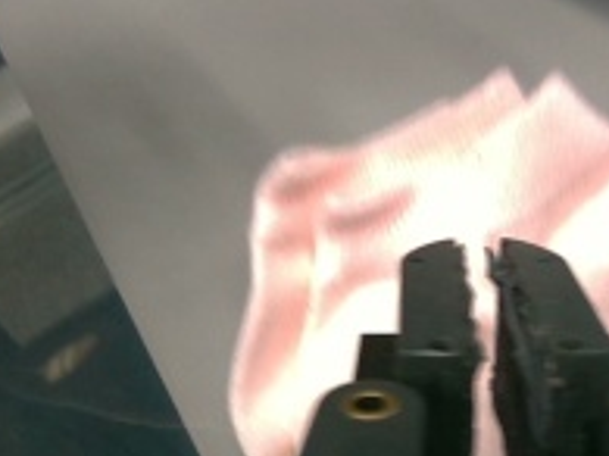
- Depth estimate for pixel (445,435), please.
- 7.3 cm
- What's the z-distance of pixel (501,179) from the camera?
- 14.9 cm
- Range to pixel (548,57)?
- 19.4 cm
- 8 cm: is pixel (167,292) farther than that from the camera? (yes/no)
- yes
